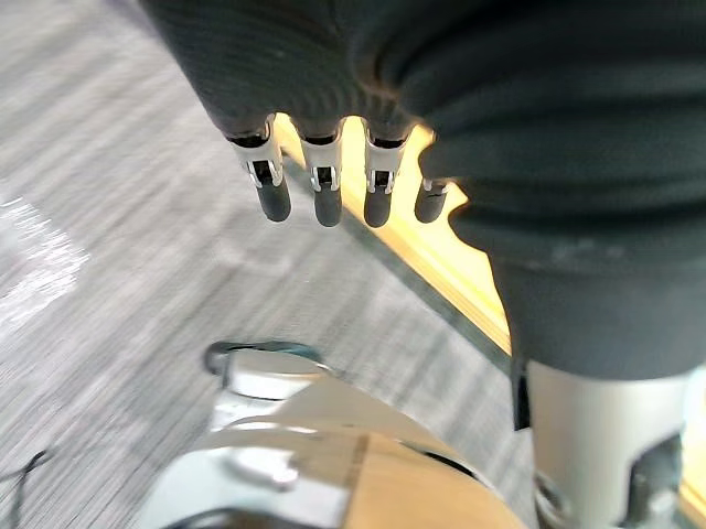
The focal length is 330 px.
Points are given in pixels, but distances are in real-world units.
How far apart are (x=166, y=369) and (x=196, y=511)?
0.397 meters

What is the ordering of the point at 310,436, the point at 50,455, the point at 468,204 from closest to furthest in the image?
1. the point at 468,204
2. the point at 310,436
3. the point at 50,455

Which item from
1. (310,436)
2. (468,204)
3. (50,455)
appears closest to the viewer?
(468,204)

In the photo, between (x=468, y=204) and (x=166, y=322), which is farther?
(x=166, y=322)

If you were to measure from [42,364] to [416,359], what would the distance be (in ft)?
1.775

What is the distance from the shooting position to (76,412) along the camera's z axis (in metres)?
0.448

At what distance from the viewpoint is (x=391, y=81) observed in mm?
63

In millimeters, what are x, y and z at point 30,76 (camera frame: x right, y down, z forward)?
(-513, -305, 506)

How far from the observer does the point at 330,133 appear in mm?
129

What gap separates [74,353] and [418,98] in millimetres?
584

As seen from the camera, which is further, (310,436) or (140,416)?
(140,416)

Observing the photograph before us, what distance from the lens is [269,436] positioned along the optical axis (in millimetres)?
171

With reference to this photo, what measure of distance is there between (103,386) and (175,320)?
0.405 feet

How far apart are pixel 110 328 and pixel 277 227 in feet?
0.905

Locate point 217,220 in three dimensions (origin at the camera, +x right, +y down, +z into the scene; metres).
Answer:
(-0.229, -0.084, 0.530)

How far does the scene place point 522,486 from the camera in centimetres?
60.1

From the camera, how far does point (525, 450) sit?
0.613 meters

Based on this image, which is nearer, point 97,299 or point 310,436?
point 310,436

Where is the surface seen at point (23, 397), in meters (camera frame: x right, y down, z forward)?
(-0.446, 0.162, 0.435)

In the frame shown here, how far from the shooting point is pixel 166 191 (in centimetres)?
51.9

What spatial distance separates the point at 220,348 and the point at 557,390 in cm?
51.1

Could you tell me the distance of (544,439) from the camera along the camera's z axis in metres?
0.074

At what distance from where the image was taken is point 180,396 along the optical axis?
0.480 meters
